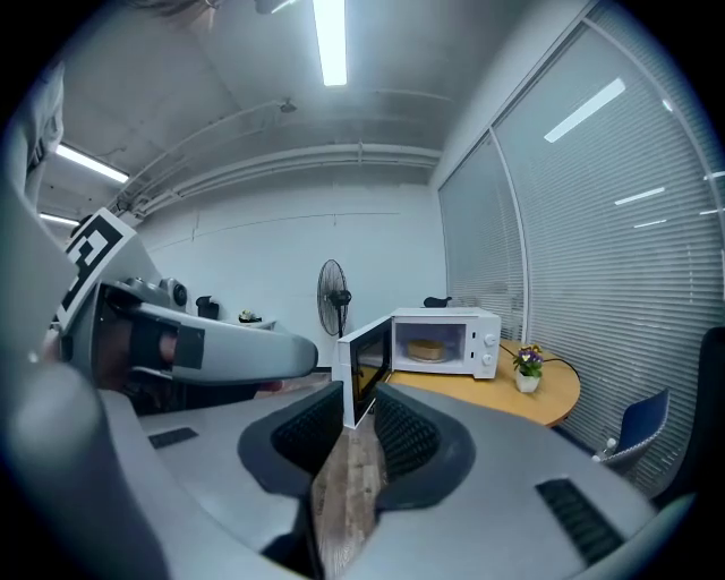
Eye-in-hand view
### Distance of the fan seen at (333, 297) relative to the microwave seen at (389, 351)? Measure in mm. Answer in JSON.
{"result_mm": 1127}

### I need the length of the fan. Measure in mm. Answer in JSON.
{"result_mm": 846}

### Can you see whether the microwave seen at (389, 351) or the fan is farther from the camera? Answer in JSON.
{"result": "fan"}

